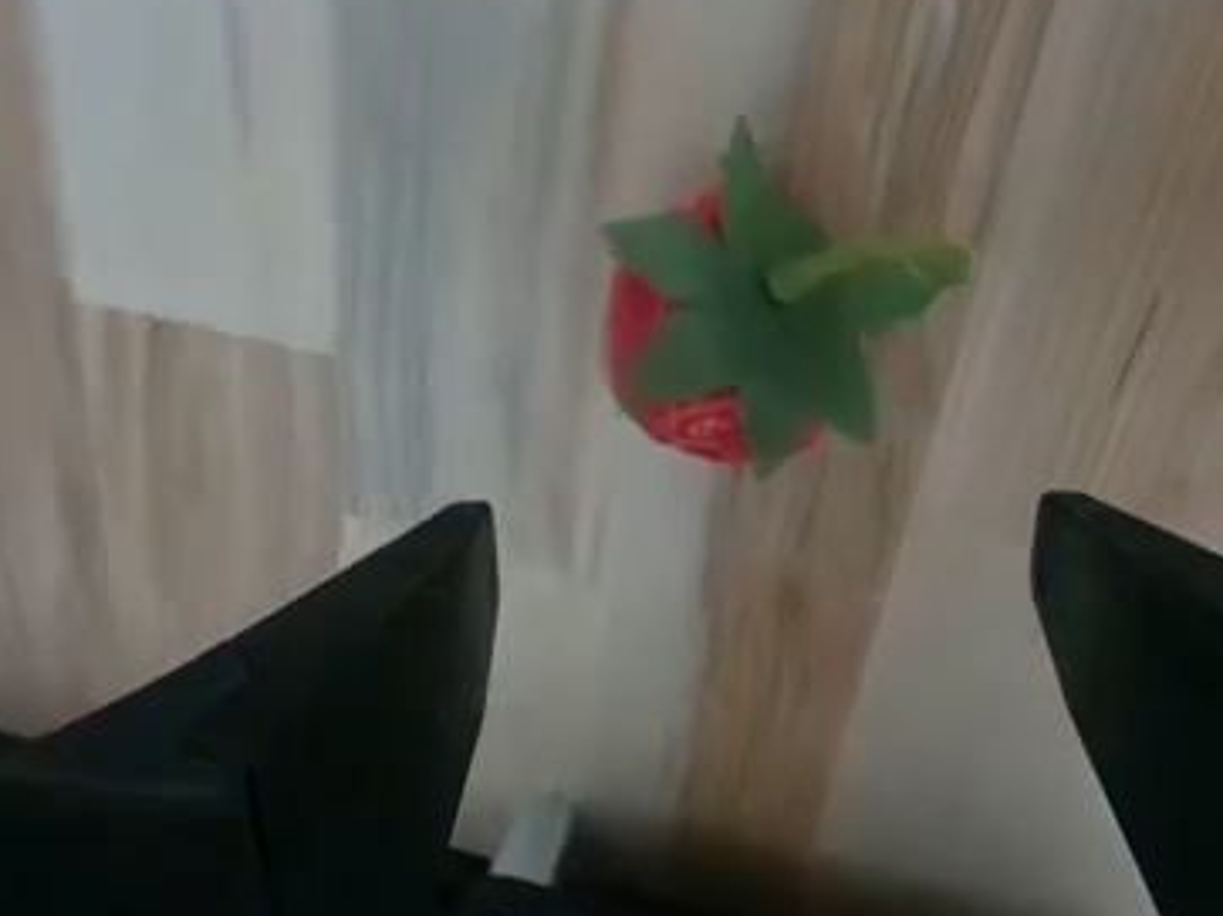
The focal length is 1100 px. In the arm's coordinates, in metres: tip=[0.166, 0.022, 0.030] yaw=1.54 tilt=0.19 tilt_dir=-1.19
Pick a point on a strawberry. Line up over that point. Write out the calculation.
Strawberry: pixel (751, 299)
Where the gripper would land: (775, 462)
Gap right in the picture ≈ -0.004 m
Gap up in the picture ≈ 0.019 m
Picture right, in the arm's axes = (cos(yaw), sin(yaw)) = (cos(1.54), sin(1.54)) = (0.031, 1.000)
Picture up, in the arm's axes = (-sin(yaw), cos(yaw)) = (-1.000, 0.031)
Move = gap right × picture right + gap up × picture up = -0.004 × (0.031, 1.000) + 0.019 × (-1.000, 0.031) = (-0.019, -0.003) m
Target = tip + move = (0.166, 0.022) + (-0.019, -0.003) = (0.147, 0.019) m
Length of the move = √((-0.019)² + (-0.003)²) = 0.019 m
Lined up before the move (within 0.02 m)? 0.019 < 0.02, so yes
